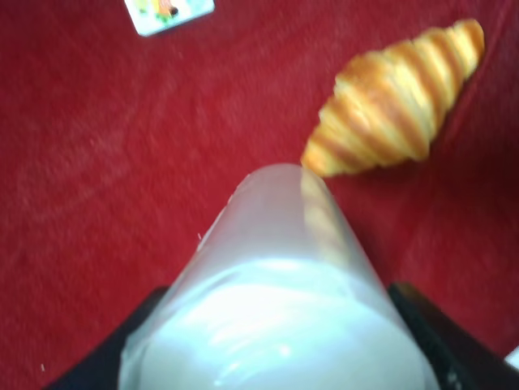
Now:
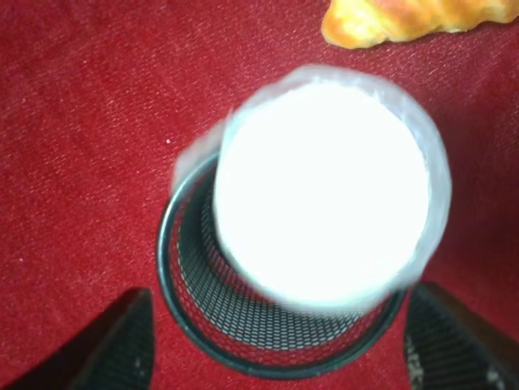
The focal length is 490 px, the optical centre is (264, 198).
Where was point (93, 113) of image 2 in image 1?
[147, 220]
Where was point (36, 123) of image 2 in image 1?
[108, 229]
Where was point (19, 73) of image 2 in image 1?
[95, 195]
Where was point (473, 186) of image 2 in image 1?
[407, 259]
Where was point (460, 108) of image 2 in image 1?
[395, 209]
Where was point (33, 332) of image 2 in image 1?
hidden
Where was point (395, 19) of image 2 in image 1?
[348, 162]
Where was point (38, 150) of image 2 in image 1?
[109, 247]
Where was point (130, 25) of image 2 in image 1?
[172, 161]
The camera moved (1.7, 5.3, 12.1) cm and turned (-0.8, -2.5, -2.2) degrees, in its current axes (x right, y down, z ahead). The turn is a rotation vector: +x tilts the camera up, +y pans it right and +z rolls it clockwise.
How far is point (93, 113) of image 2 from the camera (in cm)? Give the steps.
In image 1: (147, 220)
Lens distortion: small
Without the rotation = (147, 220) rotated by (0.8, 2.5, 2.2) degrees = (169, 209)
Disparity in y = 209 - 113 = 96 px
Pixels from centre = 209 - 198 = 11 px
Depth = (focal length * move down - pixels from centre * move ahead) / disparity = (490 * 5.3 - 11 * 12.1) / 96 = (2597 - 133.1) / 96 = 2463.9 / 96 = 25.7 cm
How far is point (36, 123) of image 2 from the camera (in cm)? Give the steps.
In image 1: (108, 229)
Lens distortion: small
Without the rotation = (108, 229) rotated by (0.8, 2.5, 2.2) degrees = (130, 216)
Disparity in x = 130 - 36 = 94 px
Pixels from centre = 130 - 264 = -134 px
Depth = (focal length * move right - pixels from centre * move ahead) / disparity = (490 * 1.7 - (-134) * 12.1) / 94 = (833 - (-1621.4)) / 94 = 2454.4 / 94 = 26.1 cm
